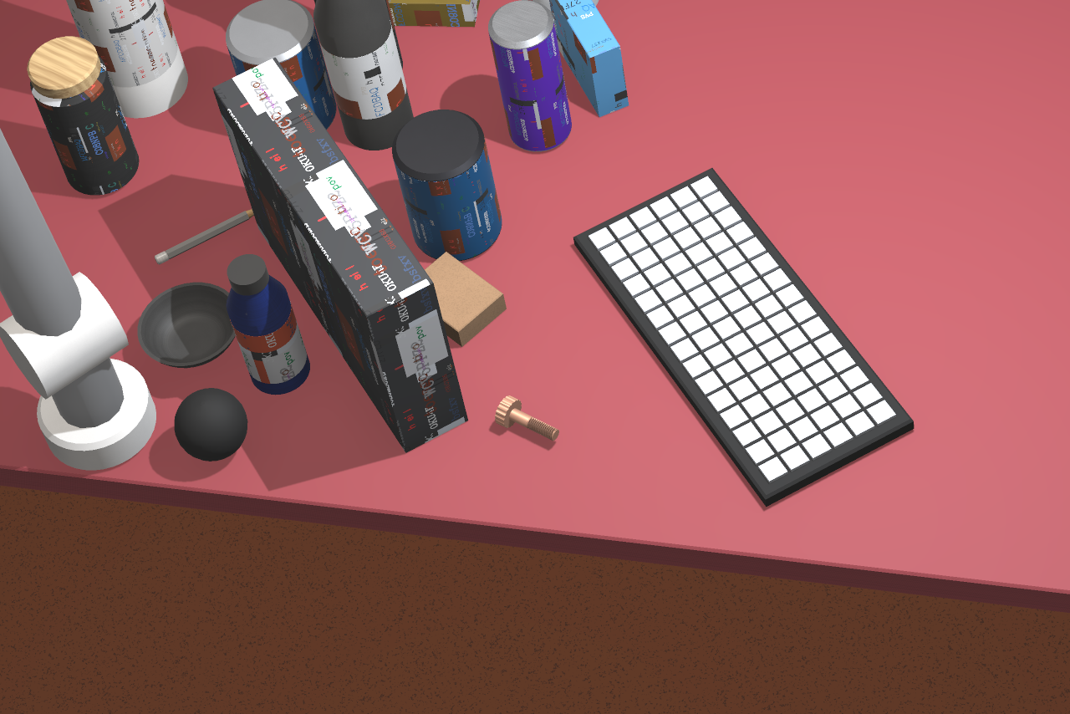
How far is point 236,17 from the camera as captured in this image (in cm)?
229.4

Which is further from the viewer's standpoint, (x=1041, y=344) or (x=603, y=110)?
(x=603, y=110)

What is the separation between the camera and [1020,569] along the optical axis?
2015 millimetres

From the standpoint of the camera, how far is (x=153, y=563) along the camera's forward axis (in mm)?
3032

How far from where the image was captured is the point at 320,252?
2057 millimetres

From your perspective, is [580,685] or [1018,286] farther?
[580,685]

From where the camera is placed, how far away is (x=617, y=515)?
2.087 metres

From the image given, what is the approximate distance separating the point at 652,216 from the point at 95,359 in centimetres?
46.3

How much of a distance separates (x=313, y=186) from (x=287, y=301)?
0.101 metres

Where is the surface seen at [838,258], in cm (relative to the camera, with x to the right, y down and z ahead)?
(24.1, -7.8, 220.5)

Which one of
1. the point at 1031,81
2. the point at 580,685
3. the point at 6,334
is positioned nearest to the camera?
the point at 6,334

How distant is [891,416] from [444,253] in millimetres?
392

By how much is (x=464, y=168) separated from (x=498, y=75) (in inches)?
4.75

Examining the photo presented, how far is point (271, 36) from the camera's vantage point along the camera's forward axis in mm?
2276

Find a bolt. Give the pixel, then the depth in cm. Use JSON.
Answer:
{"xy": [514, 415], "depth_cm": 213.4}

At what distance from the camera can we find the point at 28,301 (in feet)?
6.694

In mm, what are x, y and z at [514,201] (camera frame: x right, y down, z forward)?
(-17, -128, 2282)

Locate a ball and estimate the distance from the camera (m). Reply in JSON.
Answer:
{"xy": [211, 424], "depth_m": 2.122}

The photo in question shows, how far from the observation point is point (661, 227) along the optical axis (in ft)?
7.298
